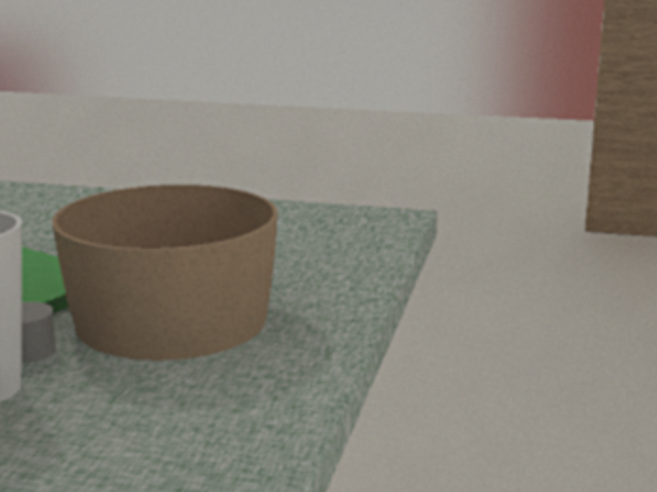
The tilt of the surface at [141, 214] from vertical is 5°.
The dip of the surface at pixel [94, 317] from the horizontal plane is 82°.
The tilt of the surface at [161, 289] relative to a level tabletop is 84°.
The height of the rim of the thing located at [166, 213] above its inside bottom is 8 cm.
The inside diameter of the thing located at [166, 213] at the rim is 16 cm.
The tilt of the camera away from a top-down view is 71°.
